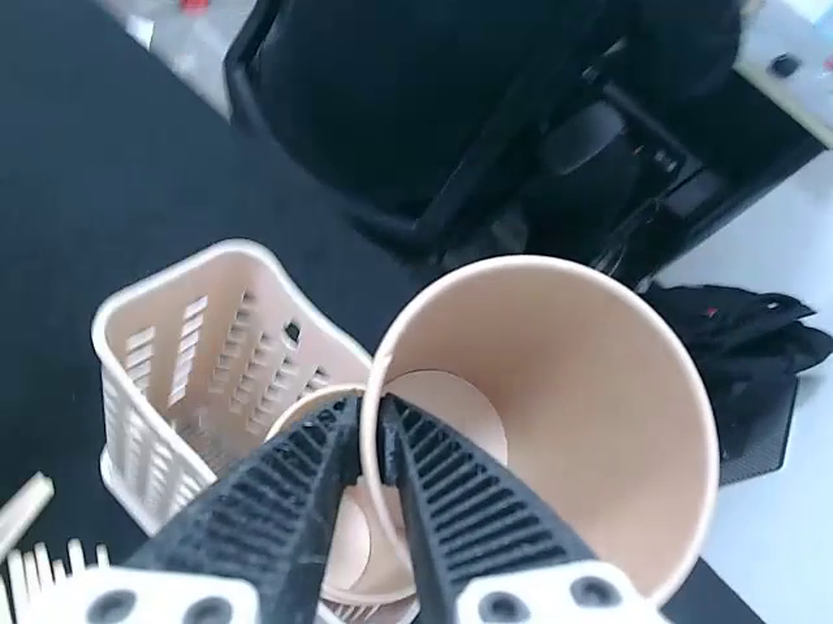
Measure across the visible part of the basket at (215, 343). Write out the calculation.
Physical size ≈ 10.5 cm
Edges: (106, 434), (300, 293)
Size in pixels = √((300 - 106)² + (434 - 293)²) = 240 px
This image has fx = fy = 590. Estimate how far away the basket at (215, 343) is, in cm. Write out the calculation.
Depth = focal length × physical size / size in pixels = 590 × 10.5 / 240 = 25.8 cm
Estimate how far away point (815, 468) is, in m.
0.765
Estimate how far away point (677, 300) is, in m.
0.954
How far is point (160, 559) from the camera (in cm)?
8.2
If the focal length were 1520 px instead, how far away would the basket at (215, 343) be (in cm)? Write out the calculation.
Depth = focal length × physical size / size in pixels = 1520 × 10.5 / 240 = 66.5 cm
